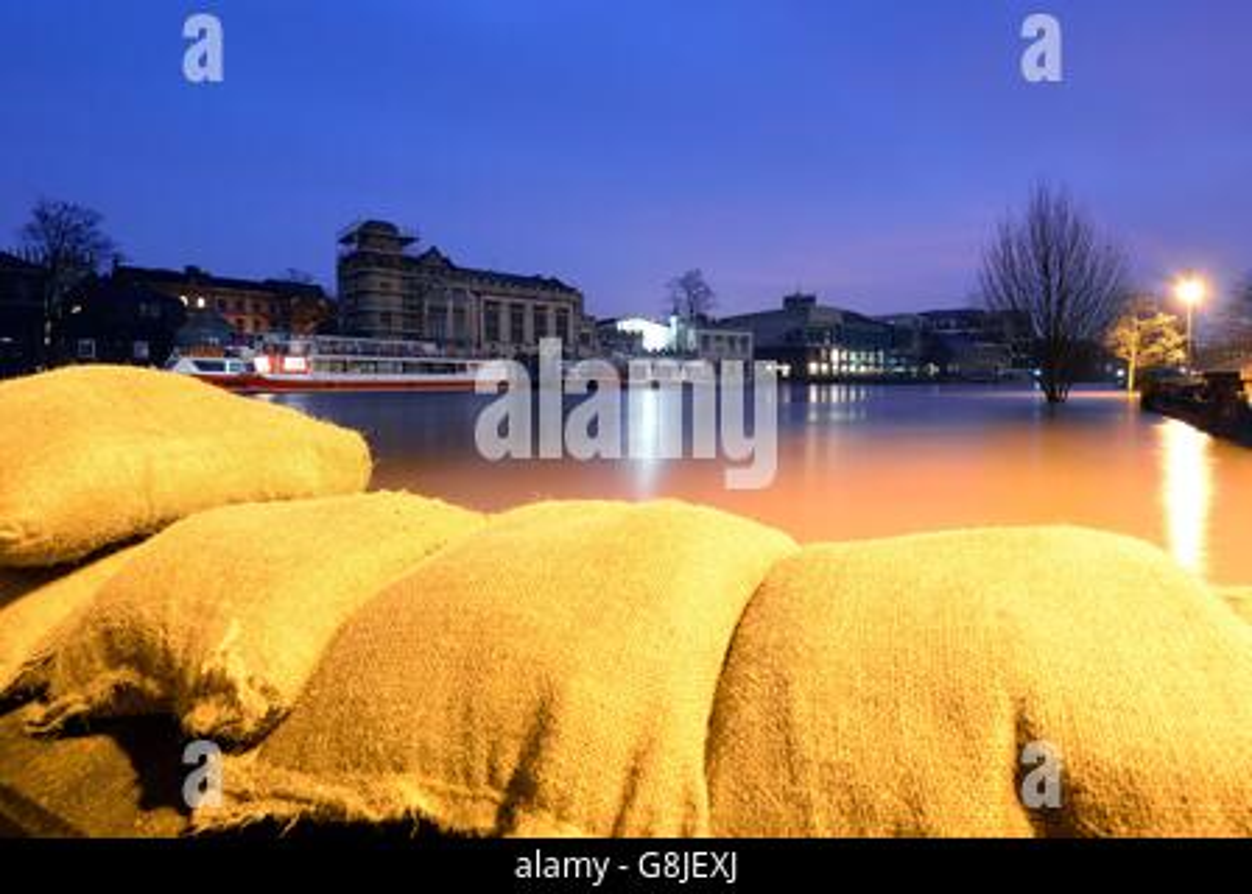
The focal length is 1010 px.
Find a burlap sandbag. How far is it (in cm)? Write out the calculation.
Position in the image: (526, 683)
Opposite edges: (197, 817), (789, 548)
Size in the image = √((789 - 197)² + (817 - 548)²) = 650 px
Actual size ≈ 55.0 cm
Depth = focal length · actual size / size in the image = 1010 · 55.0 / 650 = 85.5 cm
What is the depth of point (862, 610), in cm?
85.7
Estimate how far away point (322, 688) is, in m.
0.866
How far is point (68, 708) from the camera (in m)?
0.884
